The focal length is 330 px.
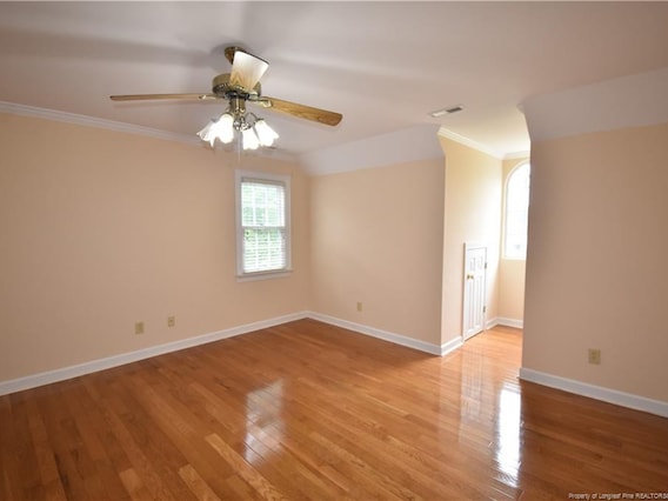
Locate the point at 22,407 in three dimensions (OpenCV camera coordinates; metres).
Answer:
(-2.37, 1.19, 2.38)

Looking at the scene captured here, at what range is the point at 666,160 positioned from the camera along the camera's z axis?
2.41m

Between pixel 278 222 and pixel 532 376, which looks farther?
pixel 278 222

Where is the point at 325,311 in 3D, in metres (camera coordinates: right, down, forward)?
(-0.14, 0.87, 4.74)

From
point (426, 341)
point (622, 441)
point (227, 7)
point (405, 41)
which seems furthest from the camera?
point (426, 341)

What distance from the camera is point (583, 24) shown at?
5.41 feet

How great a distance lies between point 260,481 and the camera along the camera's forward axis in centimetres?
175

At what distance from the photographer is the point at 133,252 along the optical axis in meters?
3.21

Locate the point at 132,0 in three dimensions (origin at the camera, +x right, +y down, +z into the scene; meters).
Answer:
(-0.89, -1.10, 1.40)

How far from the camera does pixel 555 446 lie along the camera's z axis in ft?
6.89

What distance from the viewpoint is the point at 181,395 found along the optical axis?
2613 mm

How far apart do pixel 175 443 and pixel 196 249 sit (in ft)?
6.96

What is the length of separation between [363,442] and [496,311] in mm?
3395

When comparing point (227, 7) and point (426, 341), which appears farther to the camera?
point (426, 341)

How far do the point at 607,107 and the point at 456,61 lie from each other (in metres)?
1.33

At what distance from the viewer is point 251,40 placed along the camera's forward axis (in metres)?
1.74

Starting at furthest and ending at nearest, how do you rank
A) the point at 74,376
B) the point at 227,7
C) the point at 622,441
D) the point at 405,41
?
the point at 74,376
the point at 622,441
the point at 405,41
the point at 227,7

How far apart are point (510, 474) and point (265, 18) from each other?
2.70 metres

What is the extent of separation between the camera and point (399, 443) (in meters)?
2.08

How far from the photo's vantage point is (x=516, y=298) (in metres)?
4.59

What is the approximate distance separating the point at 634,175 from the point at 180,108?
3.57 meters

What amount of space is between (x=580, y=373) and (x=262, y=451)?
2575 mm

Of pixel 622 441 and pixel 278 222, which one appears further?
pixel 278 222
